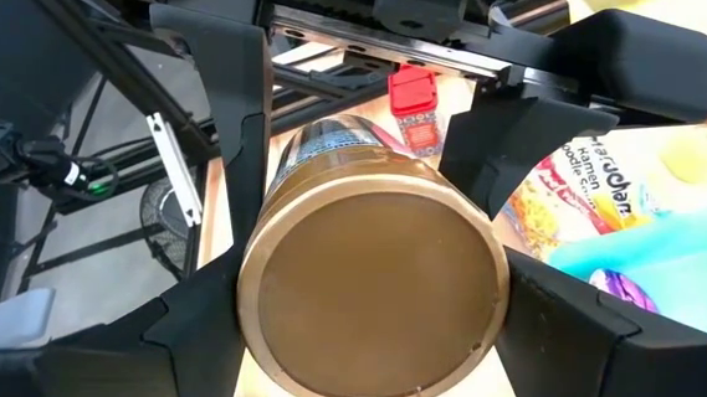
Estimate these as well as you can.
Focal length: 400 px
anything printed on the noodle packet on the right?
Yes, it has dark lettering that includes "Ramen Noodle Soup".
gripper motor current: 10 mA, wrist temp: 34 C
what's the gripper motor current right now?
The gripper motor current is 10 mA.
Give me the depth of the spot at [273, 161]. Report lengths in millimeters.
538 millimeters
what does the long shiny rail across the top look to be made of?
metal
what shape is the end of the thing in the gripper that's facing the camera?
round, like a disc
